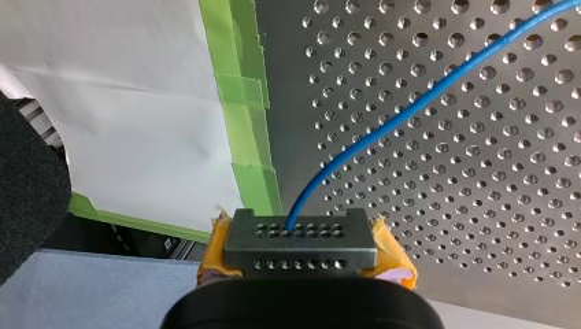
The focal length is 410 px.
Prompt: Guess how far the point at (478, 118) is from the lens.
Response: 271 millimetres.

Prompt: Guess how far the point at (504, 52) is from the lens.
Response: 238 millimetres.

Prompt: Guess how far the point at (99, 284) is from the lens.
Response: 535 millimetres.

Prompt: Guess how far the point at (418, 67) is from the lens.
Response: 263 millimetres.

